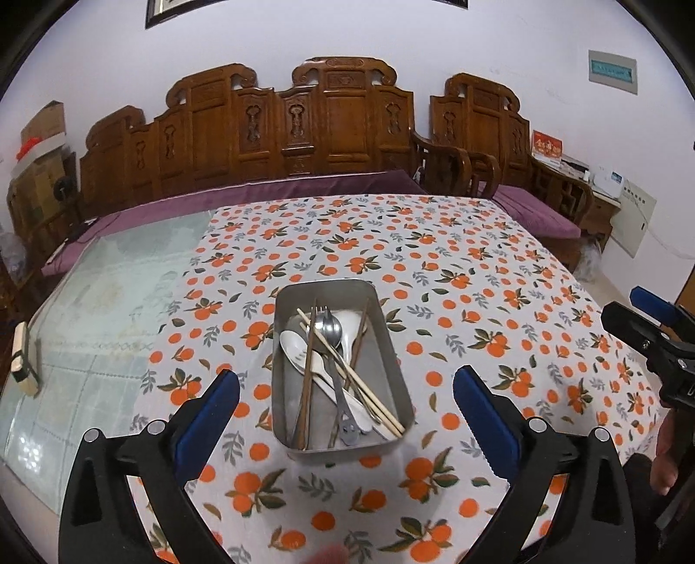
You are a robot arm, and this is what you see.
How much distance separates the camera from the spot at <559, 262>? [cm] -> Depth: 49.4 centimetres.
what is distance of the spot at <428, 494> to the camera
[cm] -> About 19.1 centimetres.
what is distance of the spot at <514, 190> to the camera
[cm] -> Its depth is about 121.7 centimetres.
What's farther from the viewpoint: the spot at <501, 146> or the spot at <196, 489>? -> The spot at <501, 146> is further.
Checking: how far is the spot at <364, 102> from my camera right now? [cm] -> About 108.1 centimetres from the camera.
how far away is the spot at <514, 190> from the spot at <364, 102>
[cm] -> It's about 95.1 centimetres.
